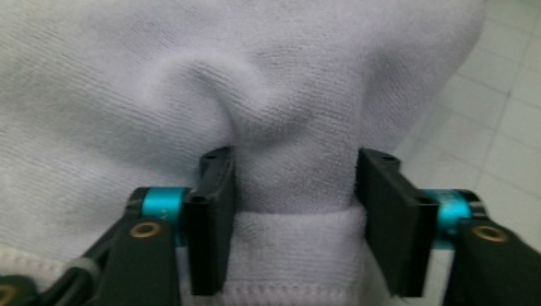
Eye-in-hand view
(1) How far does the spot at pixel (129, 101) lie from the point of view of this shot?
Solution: About 9.6 cm from the camera.
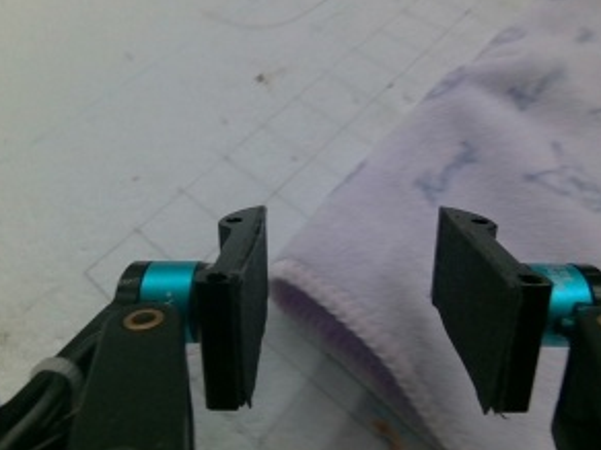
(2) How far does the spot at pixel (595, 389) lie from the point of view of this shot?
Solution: About 6.0 cm from the camera.
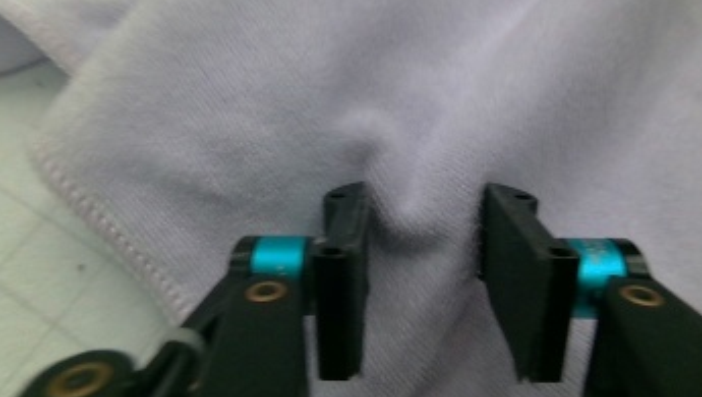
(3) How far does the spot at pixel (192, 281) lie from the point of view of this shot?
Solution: About 9.8 cm from the camera.
